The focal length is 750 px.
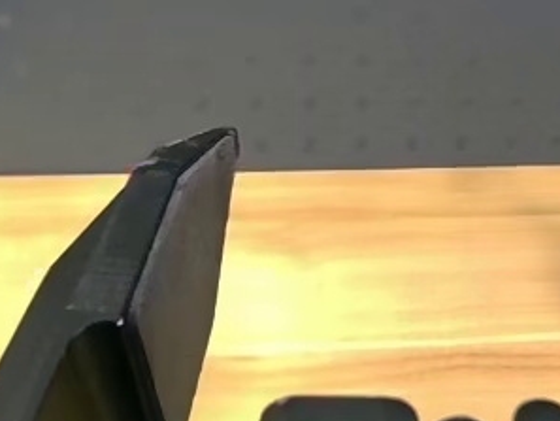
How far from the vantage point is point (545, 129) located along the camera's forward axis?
331mm

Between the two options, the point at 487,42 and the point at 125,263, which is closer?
the point at 125,263

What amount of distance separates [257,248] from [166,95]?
2.96 inches

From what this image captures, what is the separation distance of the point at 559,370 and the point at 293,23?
0.169m

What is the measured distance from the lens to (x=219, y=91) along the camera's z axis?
322 mm

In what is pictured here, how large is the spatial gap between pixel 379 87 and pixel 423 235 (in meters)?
0.067

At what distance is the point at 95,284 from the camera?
3.44 inches

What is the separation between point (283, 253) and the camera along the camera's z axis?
12.76 inches

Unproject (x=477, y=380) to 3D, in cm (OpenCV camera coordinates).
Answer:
(7.3, 6.3, 27.7)

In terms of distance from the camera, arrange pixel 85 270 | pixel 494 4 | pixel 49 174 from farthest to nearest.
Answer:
pixel 49 174 → pixel 494 4 → pixel 85 270

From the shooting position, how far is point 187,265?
0.345ft

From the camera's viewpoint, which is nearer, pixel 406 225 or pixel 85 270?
pixel 85 270

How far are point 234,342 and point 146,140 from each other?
0.102m

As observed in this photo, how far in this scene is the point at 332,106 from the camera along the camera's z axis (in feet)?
1.070

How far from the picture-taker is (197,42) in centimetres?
30.5

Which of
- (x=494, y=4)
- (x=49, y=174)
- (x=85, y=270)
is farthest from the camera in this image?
(x=49, y=174)

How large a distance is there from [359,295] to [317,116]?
0.081 metres

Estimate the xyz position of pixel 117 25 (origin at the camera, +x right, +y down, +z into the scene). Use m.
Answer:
(-0.063, -0.073, 0.301)

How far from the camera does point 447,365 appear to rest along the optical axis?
0.283 m

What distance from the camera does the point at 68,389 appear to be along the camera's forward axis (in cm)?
8.1

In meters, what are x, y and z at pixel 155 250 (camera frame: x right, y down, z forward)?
(-0.014, 0.004, 0.092)

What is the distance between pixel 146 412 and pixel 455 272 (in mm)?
236
